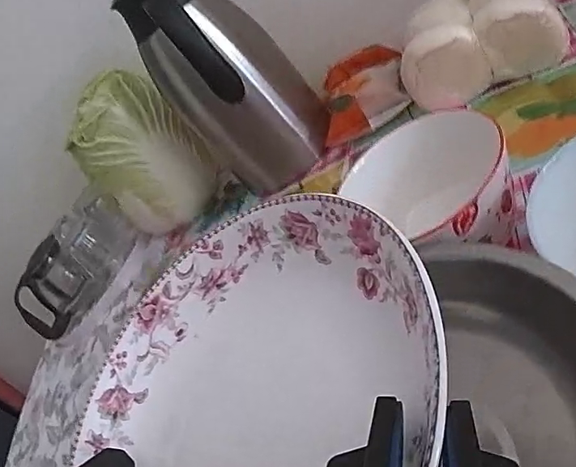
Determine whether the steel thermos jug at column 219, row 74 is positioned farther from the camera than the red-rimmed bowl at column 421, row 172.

Yes.

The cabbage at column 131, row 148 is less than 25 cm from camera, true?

No.

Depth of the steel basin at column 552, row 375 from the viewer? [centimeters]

Around 18.0 cm.

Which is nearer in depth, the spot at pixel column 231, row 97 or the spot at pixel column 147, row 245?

The spot at pixel column 231, row 97.

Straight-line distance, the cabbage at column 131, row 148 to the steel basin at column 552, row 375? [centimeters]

Around 49.7 cm.

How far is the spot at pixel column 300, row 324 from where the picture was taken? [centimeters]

Around 19.2 cm.

